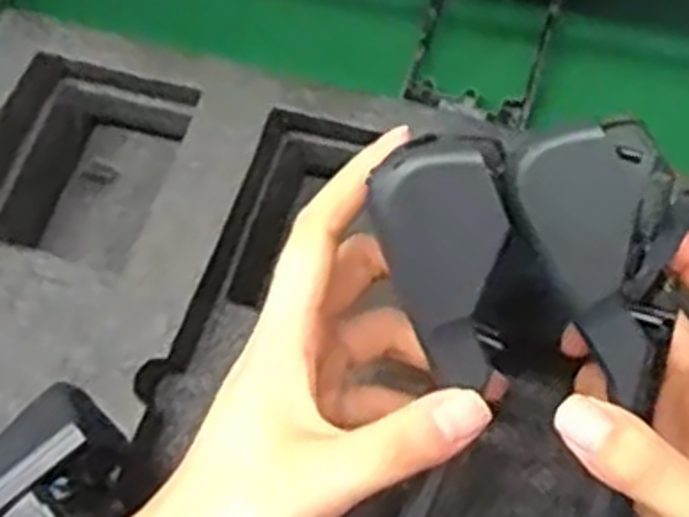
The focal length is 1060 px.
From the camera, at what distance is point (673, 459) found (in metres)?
0.29

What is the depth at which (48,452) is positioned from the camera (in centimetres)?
36.8

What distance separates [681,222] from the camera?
36.0cm

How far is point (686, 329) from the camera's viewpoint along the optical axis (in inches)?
14.40

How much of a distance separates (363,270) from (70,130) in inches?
8.95

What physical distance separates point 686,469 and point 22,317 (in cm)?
31.7

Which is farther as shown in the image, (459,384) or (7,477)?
(7,477)

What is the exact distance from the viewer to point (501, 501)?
0.44 metres

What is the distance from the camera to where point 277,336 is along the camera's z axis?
0.35 metres

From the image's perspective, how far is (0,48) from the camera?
52.0 centimetres

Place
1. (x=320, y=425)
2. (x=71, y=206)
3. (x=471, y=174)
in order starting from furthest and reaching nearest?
1. (x=71, y=206)
2. (x=320, y=425)
3. (x=471, y=174)

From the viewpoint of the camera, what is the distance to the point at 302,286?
35.7 centimetres

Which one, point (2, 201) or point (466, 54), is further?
point (466, 54)

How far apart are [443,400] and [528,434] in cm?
14.5

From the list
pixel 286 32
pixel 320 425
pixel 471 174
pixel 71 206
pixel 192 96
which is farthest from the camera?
pixel 286 32

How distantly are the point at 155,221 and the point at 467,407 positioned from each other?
21.6 cm

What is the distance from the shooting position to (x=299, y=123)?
0.49 meters

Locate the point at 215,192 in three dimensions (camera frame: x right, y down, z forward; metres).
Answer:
(-0.054, -0.029, 0.480)

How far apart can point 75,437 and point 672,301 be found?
0.20 meters

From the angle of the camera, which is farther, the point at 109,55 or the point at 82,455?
the point at 109,55

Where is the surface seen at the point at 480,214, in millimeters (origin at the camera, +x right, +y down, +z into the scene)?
(40, -13, 307)

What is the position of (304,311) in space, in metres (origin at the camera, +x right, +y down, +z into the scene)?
(-0.011, 0.017, 0.354)
